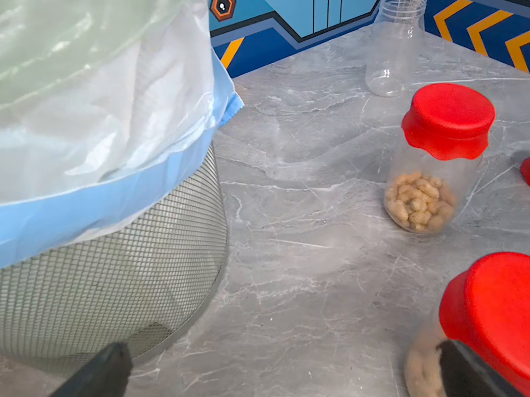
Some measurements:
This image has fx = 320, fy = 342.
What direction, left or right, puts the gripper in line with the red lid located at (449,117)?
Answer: Right for the red lid located at (449,117).
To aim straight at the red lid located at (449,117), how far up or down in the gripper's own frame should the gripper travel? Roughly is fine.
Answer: Go 1 cm up.
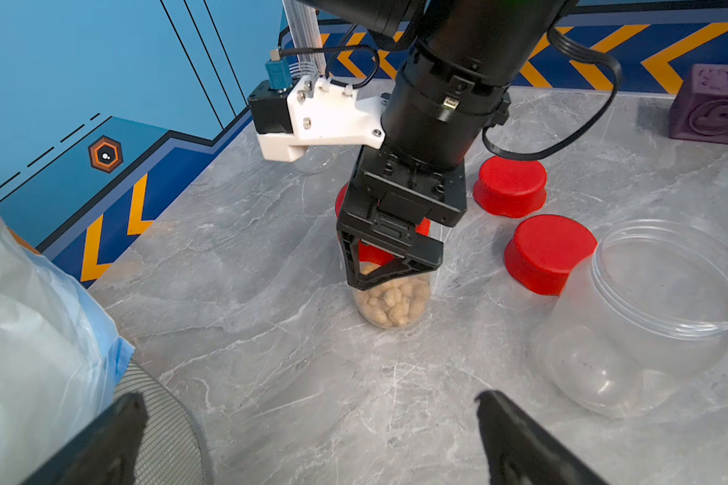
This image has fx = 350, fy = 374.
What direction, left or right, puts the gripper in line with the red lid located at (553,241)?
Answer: Right for the red lid located at (553,241).
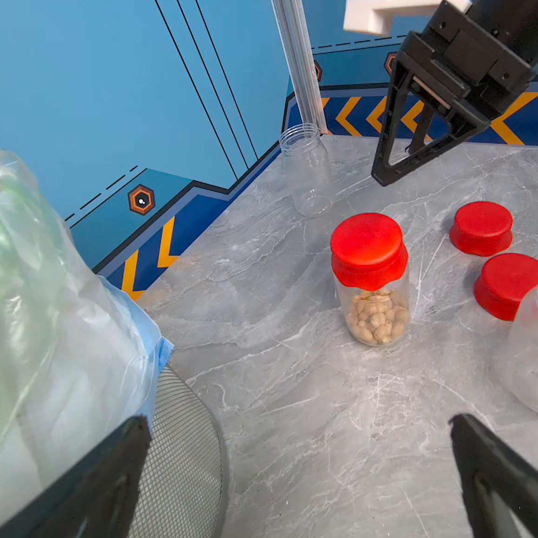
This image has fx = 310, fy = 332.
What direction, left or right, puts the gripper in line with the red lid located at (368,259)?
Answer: Right for the red lid located at (368,259).
